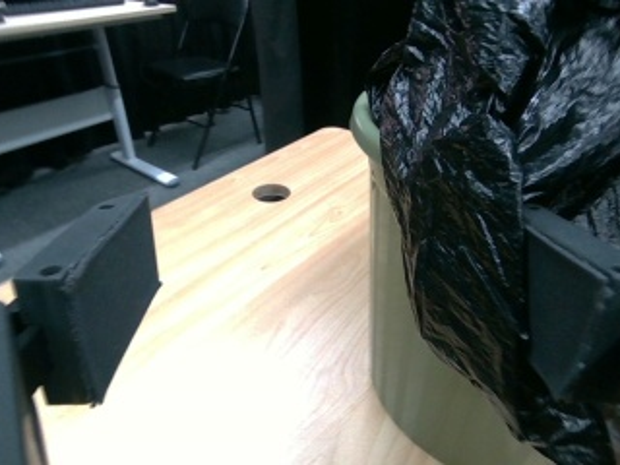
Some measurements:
<question>Is the green bin located at (400, 320) located more distant from the camera compared to the point at (173, 394)? Reply YES or NO.</question>
<answer>NO</answer>
<question>Along the viewing direction, how far away is the point at (270, 330)? (in inches) Answer in a sentence.</question>
<answer>The distance between the camera and the point at (270, 330) comes out to 14.0 inches.</answer>
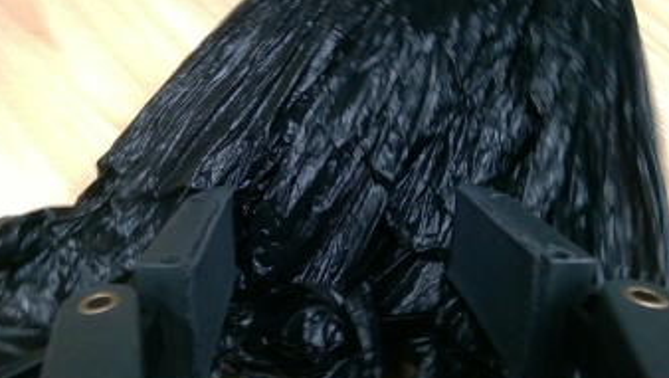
<question>Is the point at (210, 246) located more distant from the camera compared to the bag located at (337, 246)? Reply YES or NO.</question>
<answer>NO</answer>
<question>Along the viewing direction, how far away is the point at (539, 40)? (in inches) Answer in a sentence.</question>
<answer>The distance between the camera and the point at (539, 40) comes out to 7.6 inches.</answer>
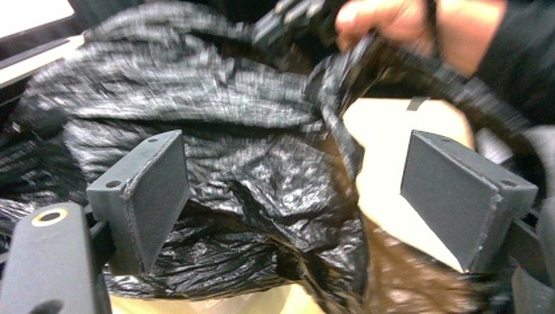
<question>Is the point at (308, 24) located more distant from the camera compared to the point at (373, 118)? Reply YES or NO.</question>
<answer>NO</answer>
<question>Along the viewing direction, how far away is the point at (504, 213)? (in inches) Answer in a sentence.</question>
<answer>The distance between the camera and the point at (504, 213) comes out to 2.6 inches.</answer>
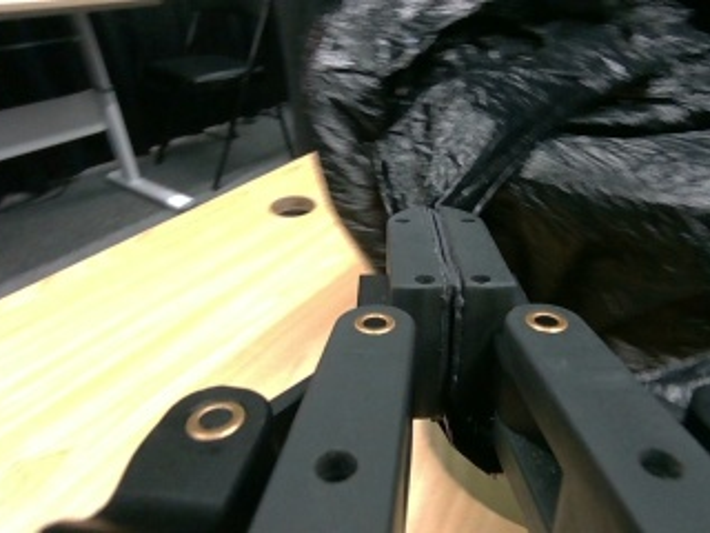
<question>Is the point at (322, 245) located more distant from the camera compared to the point at (329, 398)? Reply YES or NO.</question>
<answer>YES</answer>
<question>Along the viewing direction, how far away is the point at (260, 278)? (in inches) Answer in a sentence.</question>
<answer>The distance between the camera and the point at (260, 278) comes out to 16.9 inches.</answer>
